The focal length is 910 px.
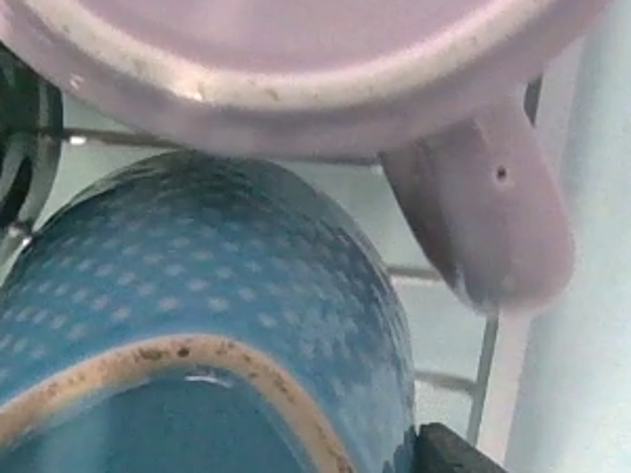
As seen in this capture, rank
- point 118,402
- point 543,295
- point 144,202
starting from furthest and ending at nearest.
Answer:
1. point 543,295
2. point 144,202
3. point 118,402

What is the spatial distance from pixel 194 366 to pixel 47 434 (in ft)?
0.061

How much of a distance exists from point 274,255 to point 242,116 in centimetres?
1.8

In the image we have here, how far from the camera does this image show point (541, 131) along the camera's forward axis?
0.245 meters

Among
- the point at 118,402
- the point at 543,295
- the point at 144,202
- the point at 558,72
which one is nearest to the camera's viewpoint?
the point at 118,402

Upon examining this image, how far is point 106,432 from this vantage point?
0.098 metres

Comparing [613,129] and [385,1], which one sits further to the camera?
[613,129]

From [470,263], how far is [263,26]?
5.0cm

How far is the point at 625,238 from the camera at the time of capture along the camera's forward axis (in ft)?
0.823

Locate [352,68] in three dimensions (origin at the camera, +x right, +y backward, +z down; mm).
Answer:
(4, -116, -20)

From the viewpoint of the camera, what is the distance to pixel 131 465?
0.324 feet

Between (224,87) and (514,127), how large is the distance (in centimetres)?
4.0

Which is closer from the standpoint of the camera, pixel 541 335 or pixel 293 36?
pixel 293 36

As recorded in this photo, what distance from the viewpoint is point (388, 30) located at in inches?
4.55

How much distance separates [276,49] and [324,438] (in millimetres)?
48

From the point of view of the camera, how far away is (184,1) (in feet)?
0.375

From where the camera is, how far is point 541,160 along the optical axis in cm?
13.4

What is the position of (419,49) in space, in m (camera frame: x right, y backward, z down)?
(0.012, -0.116, -0.022)

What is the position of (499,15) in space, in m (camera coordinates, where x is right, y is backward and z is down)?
(0.021, -0.115, -0.026)

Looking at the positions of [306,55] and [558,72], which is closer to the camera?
[306,55]

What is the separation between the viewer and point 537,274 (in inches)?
5.59

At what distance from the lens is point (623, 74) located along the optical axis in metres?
0.245
